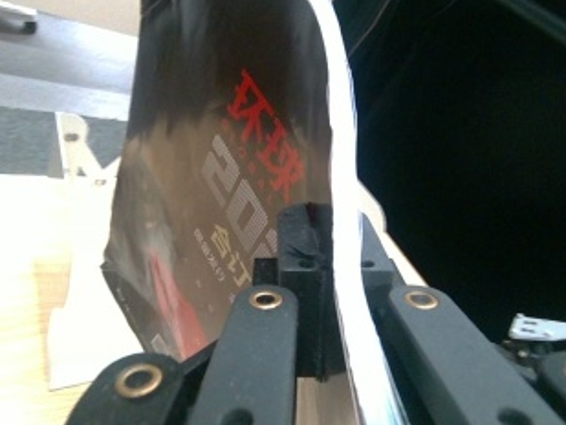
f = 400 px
Prompt: I'd like to know which is nearer the camera: pixel (x=22, y=163) or pixel (x=112, y=314). Tell me briefly.
Response: Pixel (x=112, y=314), by the look of it.

Prompt: What's the z-distance of pixel (x=81, y=112) from the camera? Measure in metres. Tell me briefly.
Response: 1.53 m.

Prompt: Now find how far pixel (x=442, y=220) is from pixel (x=526, y=268). Measure in metres. Tell me briefly.
Response: I get 0.31 m.

Prompt: Distance of pixel (x=63, y=385) from camera < 0.2 m? Reply YES or NO.
Response: NO

